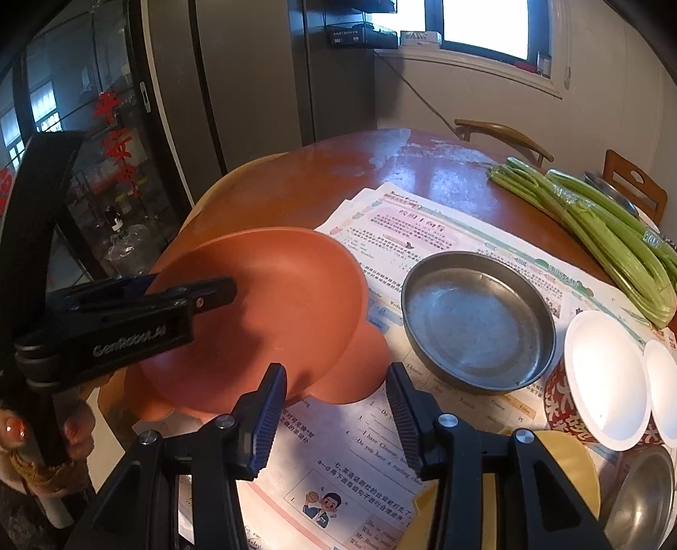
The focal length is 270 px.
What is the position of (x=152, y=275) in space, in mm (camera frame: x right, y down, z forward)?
(-138, -3, 166)

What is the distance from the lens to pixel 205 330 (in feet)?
0.498

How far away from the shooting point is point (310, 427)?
151 millimetres

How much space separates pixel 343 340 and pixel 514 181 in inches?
17.30

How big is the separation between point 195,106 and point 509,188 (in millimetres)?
1251

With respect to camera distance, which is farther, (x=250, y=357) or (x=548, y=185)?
(x=548, y=185)

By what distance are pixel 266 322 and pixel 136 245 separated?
134.9cm

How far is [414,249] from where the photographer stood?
269 mm

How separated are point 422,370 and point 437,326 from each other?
4.2 centimetres

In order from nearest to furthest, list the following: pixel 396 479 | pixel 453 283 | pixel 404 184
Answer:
pixel 396 479 → pixel 453 283 → pixel 404 184

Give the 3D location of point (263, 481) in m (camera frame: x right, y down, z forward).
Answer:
(-0.047, 0.125, 0.124)

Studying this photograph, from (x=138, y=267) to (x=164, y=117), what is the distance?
0.839 metres

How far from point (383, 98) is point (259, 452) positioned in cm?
150.1

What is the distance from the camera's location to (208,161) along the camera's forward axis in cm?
114.4

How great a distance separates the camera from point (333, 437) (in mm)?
145

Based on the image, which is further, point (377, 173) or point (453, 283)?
point (377, 173)

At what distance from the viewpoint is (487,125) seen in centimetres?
97.5

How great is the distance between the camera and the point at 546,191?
1.053 ft

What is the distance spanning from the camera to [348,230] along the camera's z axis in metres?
0.295

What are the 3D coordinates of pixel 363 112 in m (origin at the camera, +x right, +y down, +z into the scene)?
(0.121, -0.795, 1.129)

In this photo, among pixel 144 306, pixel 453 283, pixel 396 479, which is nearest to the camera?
pixel 144 306

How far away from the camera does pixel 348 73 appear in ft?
2.934

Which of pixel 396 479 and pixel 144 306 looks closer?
pixel 144 306
